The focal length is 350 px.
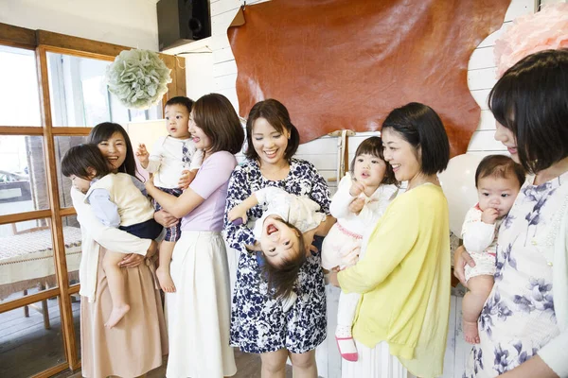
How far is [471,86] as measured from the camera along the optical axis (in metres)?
1.64

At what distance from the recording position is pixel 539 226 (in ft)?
2.61

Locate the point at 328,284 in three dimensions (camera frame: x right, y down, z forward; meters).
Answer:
(0.27, 0.58, 2.14)

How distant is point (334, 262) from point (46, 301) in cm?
215

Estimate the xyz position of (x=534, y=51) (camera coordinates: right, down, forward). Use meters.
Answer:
(0.74, -0.41, 1.04)

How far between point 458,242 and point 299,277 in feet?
2.42

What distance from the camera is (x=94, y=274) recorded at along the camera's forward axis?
1.82 m

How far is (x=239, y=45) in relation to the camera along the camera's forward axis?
94.4 inches

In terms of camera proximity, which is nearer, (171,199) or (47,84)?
(171,199)

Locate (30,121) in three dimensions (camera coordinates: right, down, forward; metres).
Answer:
(-1.65, -0.44, 2.30)

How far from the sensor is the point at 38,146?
7.65ft

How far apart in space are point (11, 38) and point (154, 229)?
1.50 metres

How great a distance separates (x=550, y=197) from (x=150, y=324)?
6.17 feet

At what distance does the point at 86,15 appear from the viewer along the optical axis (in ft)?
9.06

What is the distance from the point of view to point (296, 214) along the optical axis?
1.41 m

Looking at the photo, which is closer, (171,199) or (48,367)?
(171,199)

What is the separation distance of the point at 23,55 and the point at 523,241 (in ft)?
9.31

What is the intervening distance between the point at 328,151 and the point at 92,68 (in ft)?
6.37

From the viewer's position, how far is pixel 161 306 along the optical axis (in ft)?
6.57

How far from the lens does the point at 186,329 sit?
1.71m

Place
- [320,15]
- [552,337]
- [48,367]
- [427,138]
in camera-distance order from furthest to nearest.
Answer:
[48,367] > [320,15] > [427,138] > [552,337]

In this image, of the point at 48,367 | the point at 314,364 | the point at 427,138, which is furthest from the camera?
the point at 48,367

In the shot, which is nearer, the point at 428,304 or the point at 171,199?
the point at 428,304
